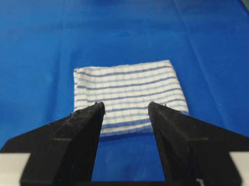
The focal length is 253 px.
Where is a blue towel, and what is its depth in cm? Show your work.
Position in the image: (128, 91)
Endpoints: (74, 103), (183, 94)
Apparent span = √((183 - 74)² + (103 - 94)²) = 109 px
Actual span ≈ 18.6 cm
Distance from the camera = focal length · actual span / apparent span = 253 · 18.6 / 109 = 43.2 cm
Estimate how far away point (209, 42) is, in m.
0.548
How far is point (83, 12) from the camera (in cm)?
60.7
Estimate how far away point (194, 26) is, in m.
0.586
